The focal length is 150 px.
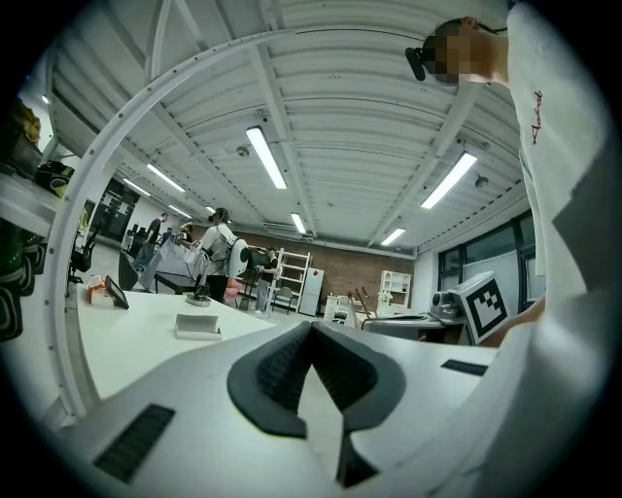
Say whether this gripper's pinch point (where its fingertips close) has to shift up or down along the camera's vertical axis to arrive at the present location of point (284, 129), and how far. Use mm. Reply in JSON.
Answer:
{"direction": "up", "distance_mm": 1490}

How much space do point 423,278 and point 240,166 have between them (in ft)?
19.462

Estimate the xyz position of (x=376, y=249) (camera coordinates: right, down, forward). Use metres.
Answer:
(2.268, 0.084, 4.703)

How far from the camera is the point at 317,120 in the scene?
4.857ft

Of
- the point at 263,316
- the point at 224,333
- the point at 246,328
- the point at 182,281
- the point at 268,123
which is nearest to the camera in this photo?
the point at 224,333

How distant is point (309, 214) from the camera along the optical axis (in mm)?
3650

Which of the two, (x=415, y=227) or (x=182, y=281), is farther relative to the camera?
(x=415, y=227)

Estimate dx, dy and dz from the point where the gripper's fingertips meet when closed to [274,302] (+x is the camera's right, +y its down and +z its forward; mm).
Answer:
(-1026, 1549, 3939)

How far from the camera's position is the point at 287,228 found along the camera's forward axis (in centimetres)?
480.7

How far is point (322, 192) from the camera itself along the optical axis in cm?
295.3

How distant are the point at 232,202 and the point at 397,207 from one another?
4428 mm

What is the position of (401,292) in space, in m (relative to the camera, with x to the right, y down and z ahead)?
(3.171, 1.560, 4.437)

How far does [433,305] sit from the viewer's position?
0.172m

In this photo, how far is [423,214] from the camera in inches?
107.35

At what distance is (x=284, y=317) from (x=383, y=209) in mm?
3579

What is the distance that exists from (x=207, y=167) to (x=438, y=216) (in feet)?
16.588

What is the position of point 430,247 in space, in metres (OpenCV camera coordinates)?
(3.743, 0.017, 3.807)

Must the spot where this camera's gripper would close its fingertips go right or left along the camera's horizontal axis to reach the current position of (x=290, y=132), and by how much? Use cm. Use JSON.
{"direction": "left", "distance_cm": 26.8}

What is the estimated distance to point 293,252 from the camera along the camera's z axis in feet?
16.589

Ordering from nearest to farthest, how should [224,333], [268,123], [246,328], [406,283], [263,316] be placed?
[224,333] < [246,328] < [268,123] < [263,316] < [406,283]

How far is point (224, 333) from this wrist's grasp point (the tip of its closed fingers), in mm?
619

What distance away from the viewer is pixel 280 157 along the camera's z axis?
2.211 m

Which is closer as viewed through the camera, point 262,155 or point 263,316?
point 262,155

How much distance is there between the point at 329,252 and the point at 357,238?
103.7cm

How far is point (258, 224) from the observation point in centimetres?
520.7

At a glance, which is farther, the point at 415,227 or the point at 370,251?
the point at 370,251

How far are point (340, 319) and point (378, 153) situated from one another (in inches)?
164.63
